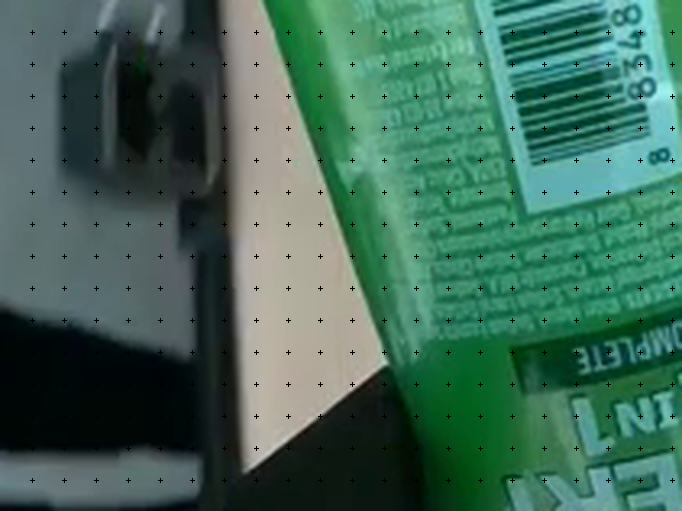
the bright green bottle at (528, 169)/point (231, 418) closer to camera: bright green bottle at (528, 169)
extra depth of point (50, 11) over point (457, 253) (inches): 68
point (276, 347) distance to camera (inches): 14
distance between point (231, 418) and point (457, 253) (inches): 12
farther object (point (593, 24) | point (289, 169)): point (289, 169)
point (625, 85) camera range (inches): 3
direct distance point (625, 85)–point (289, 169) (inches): 12
